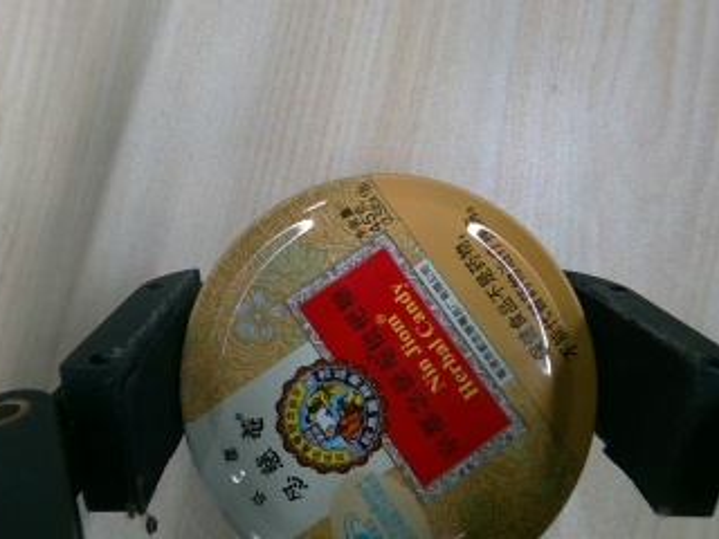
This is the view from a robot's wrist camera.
<question>Is the table at pixel <645, 135> more remote from the camera than the surface at <398, 412>? Return a boolean.</question>
<answer>True</answer>
<question>Is the candy tin at pixel <387, 360> more remote from the camera than the surface at <342, 37>? Return a boolean.</question>
<answer>False</answer>
<question>Is the surface at <560, 180> more remote from the camera than the surface at <499, 313>? Return a boolean.</question>
<answer>True</answer>
<question>Report the depth value at the surface at <223, 486>. (in inches)</question>
<answer>About 3 inches.</answer>
<question>how far the candy tin at pixel <387, 360> from the surface at <342, 37>
(in inches)</question>
<answer>About 3 inches.</answer>
<question>How far do you reckon the table at pixel <645, 135> is from the surface at <499, 313> (inches)?</question>
<answer>About 3 inches.</answer>
